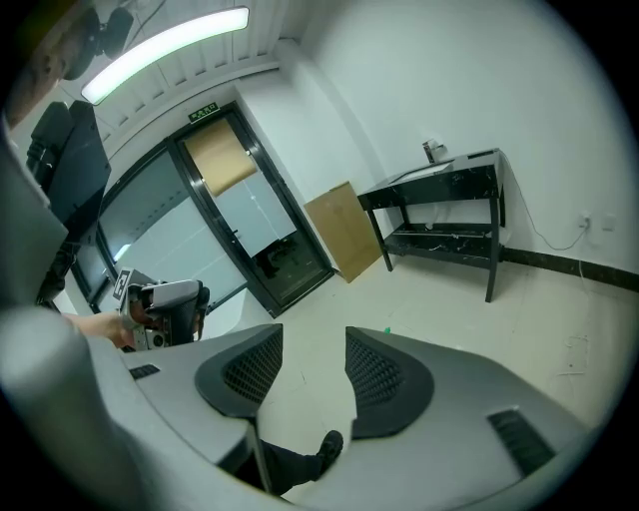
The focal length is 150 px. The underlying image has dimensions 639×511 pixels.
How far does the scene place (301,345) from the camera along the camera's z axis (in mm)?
1222

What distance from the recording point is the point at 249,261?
163.7 centimetres

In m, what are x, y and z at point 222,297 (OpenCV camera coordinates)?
(-1.116, 0.523, 1.567)

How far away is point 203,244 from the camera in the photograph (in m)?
1.431

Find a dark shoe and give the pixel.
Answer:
[330,444]

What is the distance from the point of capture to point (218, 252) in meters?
1.504

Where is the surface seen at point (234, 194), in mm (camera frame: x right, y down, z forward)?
(-915, -656, 1479)

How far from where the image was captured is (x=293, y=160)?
133.7cm

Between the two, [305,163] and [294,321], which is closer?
[305,163]

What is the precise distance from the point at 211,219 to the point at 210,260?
1.522 ft

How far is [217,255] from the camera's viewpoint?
150.2 cm

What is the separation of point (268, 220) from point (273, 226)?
0.293 feet

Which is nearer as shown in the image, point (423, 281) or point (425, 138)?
point (425, 138)

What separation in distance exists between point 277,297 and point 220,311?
0.688m

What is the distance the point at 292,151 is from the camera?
1317 millimetres

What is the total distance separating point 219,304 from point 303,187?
5.366 feet

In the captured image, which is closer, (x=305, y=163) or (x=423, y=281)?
(x=423, y=281)

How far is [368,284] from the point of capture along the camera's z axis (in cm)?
148.4
